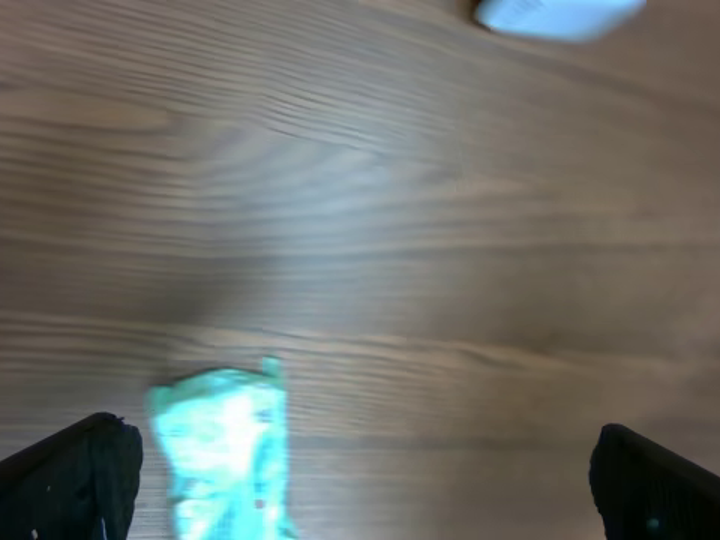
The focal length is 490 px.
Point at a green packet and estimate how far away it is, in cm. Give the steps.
Pixel: (216, 413)
Edge pixels: (166, 458), (287, 447)
Apparent size = √((287 − 166)² + (458 − 447)²) = 121 px
Physical size ≈ 6.9 cm
Depth = focal length × physical size ÷ apparent size = 490 × 6.9 ÷ 121 = 27.9 cm
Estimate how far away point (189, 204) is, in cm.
28.8
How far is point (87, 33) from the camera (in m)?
0.262
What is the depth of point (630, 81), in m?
0.371
